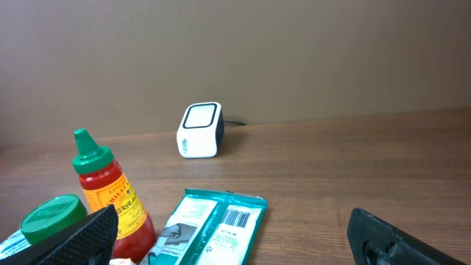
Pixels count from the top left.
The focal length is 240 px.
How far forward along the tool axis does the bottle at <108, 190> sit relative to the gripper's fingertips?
About 141 millimeters along the axis.
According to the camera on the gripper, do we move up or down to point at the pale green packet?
Go down.
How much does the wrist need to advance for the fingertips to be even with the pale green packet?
146 millimeters.
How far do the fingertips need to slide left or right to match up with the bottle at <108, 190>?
For the bottle at <108, 190>: 140 millimeters to the left.
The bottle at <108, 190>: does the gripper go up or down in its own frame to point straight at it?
In the tool frame, pointing straight at the bottle at <108, 190> requires the gripper to move down.
